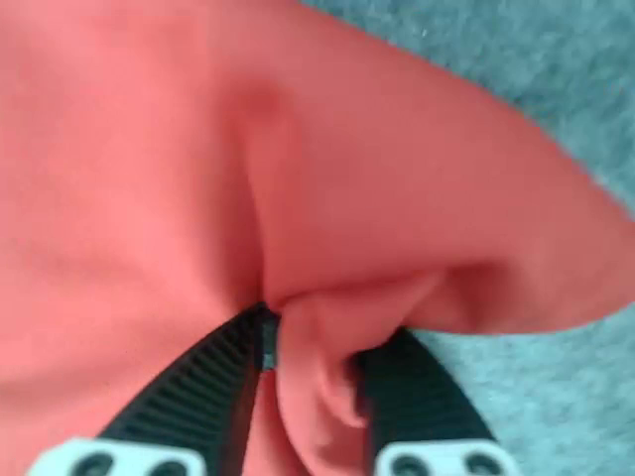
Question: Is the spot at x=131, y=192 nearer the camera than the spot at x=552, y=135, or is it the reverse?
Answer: spot at x=552, y=135

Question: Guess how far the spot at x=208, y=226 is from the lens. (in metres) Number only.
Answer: 0.12

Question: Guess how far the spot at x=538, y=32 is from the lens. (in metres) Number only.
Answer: 0.09

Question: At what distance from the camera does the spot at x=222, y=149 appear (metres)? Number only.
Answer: 0.11

